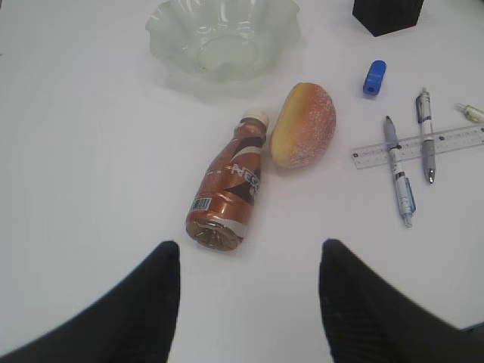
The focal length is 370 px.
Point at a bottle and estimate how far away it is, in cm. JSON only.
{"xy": [231, 184], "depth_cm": 35.0}
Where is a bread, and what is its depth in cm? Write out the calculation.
Position in the image: (304, 126)
Opposite edges: (288, 170), (321, 87)
Size in the image = √((321 − 288)² + (170 − 87)²) = 89 px
Physical size ≈ 10.1 cm
Depth = focal length × physical size ÷ size in the image = 370 × 10.1 ÷ 89 = 42.0 cm
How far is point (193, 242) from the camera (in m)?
0.378
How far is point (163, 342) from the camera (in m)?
0.101
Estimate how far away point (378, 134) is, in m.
0.446
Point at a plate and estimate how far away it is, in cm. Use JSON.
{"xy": [224, 33], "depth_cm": 59.2}
